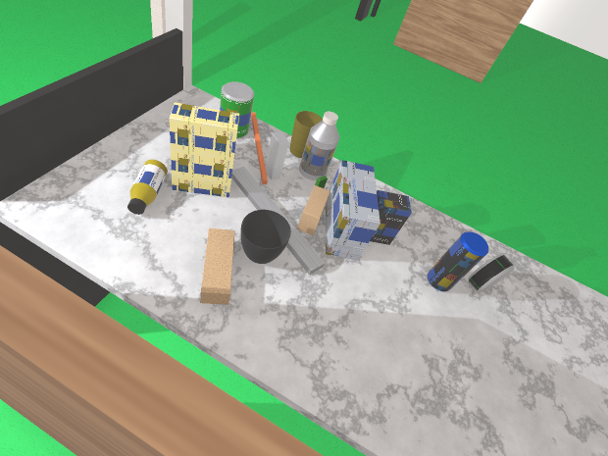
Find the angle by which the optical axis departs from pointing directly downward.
41 degrees
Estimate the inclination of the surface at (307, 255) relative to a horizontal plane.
1 degree
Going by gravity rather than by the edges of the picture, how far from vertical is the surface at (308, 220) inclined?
1 degree
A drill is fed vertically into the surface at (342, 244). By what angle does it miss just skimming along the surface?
0 degrees
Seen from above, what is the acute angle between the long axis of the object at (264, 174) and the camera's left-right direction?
79 degrees
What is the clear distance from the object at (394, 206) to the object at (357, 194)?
8 mm
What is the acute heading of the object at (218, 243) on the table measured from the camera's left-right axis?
86 degrees
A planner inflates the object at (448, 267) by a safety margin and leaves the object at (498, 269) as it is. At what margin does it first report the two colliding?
22 mm
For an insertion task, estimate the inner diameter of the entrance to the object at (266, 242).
87 mm
